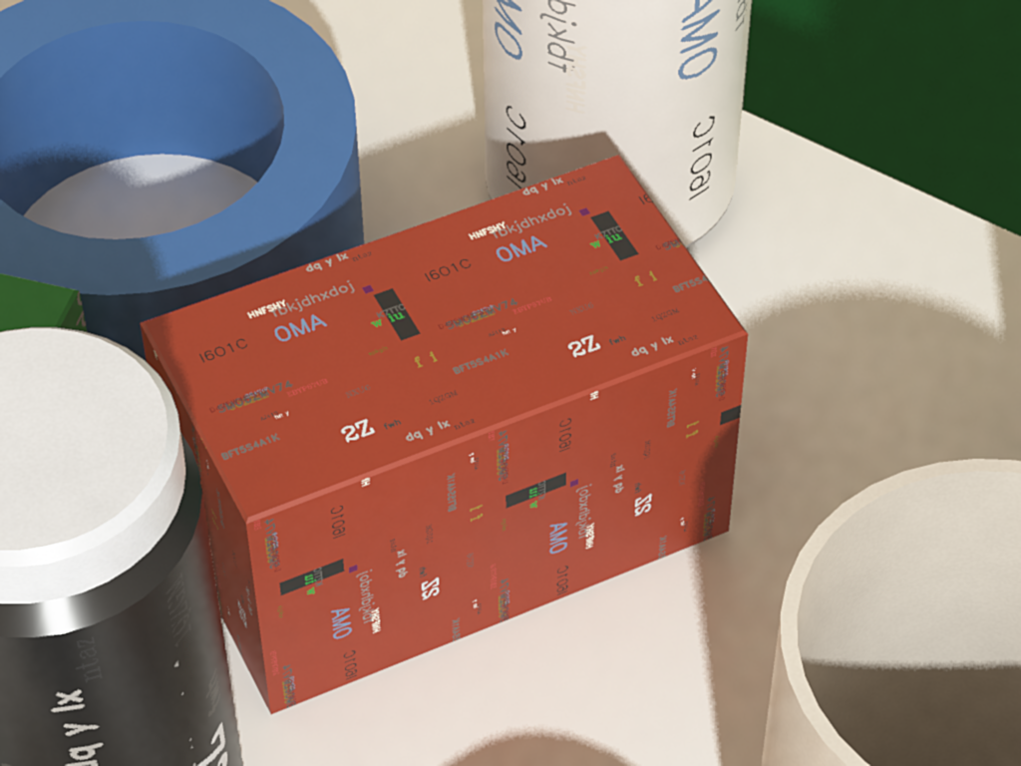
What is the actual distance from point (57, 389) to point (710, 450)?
0.177m

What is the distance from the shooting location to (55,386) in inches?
19.39

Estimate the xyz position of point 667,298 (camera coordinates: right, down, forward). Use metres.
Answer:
(0.034, -0.018, 0.593)

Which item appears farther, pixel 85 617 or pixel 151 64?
pixel 151 64

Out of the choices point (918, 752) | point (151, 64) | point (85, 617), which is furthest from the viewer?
point (151, 64)

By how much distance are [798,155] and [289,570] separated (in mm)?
220

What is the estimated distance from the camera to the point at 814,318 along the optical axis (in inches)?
27.01

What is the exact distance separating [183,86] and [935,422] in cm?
21.2

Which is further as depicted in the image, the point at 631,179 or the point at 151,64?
the point at 151,64

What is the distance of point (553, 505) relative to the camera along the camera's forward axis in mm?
600

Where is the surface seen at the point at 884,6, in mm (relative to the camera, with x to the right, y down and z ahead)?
(163, -163, 1173)

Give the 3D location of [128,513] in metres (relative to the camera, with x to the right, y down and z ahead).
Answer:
(-0.067, 0.023, 0.475)

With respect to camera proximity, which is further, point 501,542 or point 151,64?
point 151,64

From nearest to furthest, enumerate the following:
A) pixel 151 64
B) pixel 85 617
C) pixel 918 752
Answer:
pixel 85 617
pixel 918 752
pixel 151 64

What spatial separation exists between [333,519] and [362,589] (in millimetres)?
29

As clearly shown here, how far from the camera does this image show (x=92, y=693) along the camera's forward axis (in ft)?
1.634

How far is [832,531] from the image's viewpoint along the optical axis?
50.4cm

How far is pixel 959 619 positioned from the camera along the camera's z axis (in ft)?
1.805

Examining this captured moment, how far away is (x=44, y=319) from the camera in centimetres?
60.6

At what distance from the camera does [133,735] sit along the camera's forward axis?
514 millimetres

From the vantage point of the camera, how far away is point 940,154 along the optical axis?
121.3 cm

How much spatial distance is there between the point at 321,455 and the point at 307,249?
0.097 metres

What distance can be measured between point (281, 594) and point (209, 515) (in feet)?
0.090
